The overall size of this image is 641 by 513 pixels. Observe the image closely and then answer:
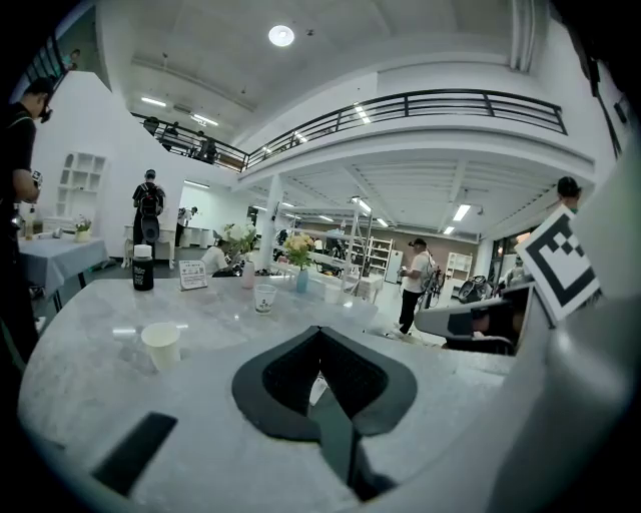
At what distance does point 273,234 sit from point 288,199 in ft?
8.102

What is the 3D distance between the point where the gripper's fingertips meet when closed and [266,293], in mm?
399

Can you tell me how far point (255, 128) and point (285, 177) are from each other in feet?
10.832

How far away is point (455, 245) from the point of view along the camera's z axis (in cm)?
436.5

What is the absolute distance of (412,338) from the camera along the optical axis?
1959 mm

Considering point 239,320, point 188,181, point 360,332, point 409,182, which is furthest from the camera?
point 188,181

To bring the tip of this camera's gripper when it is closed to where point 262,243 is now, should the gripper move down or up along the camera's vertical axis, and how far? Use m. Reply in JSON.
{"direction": "up", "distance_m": 0.242}

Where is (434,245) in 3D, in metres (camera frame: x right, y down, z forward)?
(4.195, -0.237, 4.832)

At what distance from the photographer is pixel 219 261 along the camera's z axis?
1.843 m

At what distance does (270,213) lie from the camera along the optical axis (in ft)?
10.569

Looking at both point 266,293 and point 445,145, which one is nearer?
point 266,293

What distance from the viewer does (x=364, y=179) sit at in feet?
10.539

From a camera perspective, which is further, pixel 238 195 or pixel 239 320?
pixel 238 195

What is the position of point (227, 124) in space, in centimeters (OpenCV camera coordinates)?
(-364.2, -502.6, 432.2)

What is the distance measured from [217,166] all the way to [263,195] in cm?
181.6

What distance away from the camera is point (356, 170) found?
2.858 meters

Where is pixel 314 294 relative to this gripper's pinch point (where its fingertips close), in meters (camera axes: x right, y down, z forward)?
(-0.037, 0.165, 0.665)

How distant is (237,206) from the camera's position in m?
5.152

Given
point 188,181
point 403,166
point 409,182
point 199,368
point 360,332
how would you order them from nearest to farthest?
point 199,368
point 360,332
point 403,166
point 409,182
point 188,181

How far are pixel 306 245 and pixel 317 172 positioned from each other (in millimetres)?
3151

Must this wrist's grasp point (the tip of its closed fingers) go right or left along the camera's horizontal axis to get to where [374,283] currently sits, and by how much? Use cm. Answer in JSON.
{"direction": "right", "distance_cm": 97.0}

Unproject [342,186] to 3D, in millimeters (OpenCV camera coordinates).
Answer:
(572, -1753, 3835)

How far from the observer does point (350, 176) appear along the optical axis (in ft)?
9.417

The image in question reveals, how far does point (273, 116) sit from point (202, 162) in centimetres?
276.3

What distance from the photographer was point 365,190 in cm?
345.6

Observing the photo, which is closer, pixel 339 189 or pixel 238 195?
pixel 339 189

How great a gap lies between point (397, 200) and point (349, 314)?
4.306 m
